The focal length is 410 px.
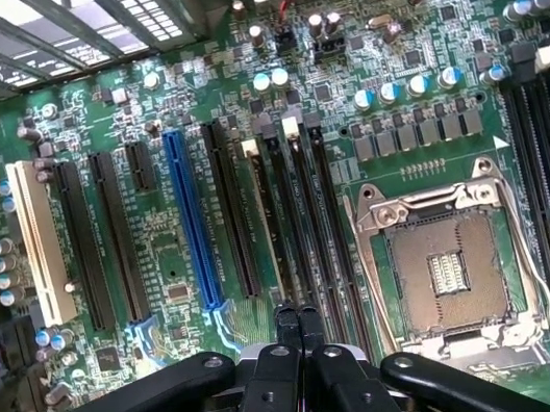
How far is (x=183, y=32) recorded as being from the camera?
193 mm

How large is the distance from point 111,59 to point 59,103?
0.127ft

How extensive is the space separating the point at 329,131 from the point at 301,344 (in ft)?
0.37

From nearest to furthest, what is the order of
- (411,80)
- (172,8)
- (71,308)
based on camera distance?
(172,8) < (411,80) < (71,308)

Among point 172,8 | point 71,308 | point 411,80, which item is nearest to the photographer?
point 172,8

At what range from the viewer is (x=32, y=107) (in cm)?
21.6

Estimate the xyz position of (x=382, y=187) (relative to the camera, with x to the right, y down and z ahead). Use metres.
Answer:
(0.053, -0.009, 0.204)

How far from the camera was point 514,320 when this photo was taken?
0.20 meters

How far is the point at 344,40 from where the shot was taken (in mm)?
191

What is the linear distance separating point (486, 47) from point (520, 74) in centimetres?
2.7

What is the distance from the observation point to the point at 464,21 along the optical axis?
0.20 metres

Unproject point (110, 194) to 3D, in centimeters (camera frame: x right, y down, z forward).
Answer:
(-8.4, -0.6, 20.7)

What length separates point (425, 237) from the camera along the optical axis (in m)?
0.20

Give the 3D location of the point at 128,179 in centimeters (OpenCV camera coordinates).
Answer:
(-7.7, -1.4, 21.4)

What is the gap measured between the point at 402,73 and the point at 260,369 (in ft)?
0.52

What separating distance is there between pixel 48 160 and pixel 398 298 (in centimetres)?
19.2

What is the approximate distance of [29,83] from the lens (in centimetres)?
20.8

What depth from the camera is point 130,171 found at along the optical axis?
203mm

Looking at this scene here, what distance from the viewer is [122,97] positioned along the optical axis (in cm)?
21.0

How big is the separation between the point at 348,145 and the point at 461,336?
0.11 meters

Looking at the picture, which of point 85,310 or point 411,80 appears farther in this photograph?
point 85,310

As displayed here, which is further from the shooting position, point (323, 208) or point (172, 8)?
point (323, 208)

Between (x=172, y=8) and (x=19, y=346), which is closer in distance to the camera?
(x=172, y=8)
